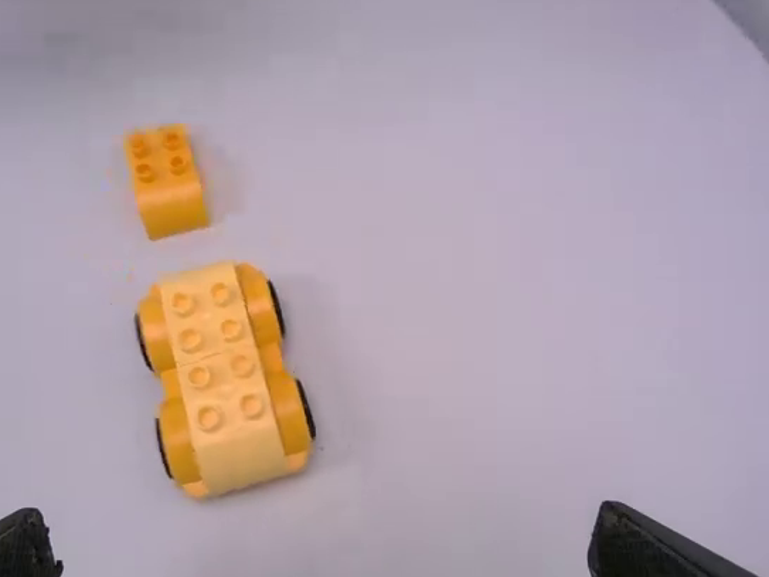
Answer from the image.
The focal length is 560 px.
In the camera image, is it false that the block at <160, 156> isn't on the black wheel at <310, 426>'s left?
=> Yes
If the picture were rotated 270 degrees clockwise, would the black wheel appear below or above the block at <160, 156>?
=> Above
For a loop over y counting up from 0 in top-left-origin pixel coordinates, which is reached first, the black wheel or the block at <160, 156>?
=> The block
